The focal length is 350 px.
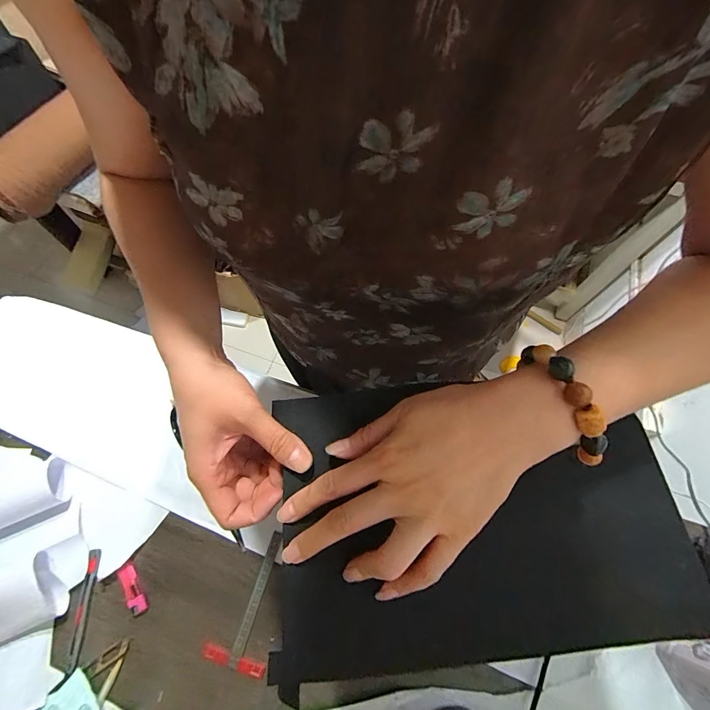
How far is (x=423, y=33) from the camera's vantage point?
5.10 inches

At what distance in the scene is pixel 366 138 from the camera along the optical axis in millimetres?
164

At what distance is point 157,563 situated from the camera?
1.706ft

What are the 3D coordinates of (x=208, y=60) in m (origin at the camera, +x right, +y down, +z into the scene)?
(-0.067, -0.133, 0.159)

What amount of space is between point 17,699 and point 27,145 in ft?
3.123

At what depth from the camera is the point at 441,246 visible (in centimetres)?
20.0

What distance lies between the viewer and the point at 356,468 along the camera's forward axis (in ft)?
0.752

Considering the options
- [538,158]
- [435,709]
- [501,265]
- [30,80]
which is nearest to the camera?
[538,158]

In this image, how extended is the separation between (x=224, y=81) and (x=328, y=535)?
0.252 metres

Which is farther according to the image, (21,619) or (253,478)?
(21,619)

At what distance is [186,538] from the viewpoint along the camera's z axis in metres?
0.538

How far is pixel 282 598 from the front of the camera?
51.1 cm

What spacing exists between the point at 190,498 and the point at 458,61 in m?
0.632

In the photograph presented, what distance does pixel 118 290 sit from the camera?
1.418 m

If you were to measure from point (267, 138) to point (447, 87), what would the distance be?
3.46 inches

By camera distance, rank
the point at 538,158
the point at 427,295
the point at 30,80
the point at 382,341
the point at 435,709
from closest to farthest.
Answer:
1. the point at 538,158
2. the point at 427,295
3. the point at 382,341
4. the point at 435,709
5. the point at 30,80

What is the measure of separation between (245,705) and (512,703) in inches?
13.83

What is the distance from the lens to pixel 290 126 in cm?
16.6

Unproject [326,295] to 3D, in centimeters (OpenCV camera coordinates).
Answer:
(-2.1, -4.5, 26.2)

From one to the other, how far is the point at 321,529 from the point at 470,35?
256 millimetres

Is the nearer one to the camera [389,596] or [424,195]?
[424,195]

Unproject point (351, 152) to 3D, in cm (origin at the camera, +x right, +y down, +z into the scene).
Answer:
(-0.1, -9.6, 16.7)

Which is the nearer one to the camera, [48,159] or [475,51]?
[475,51]
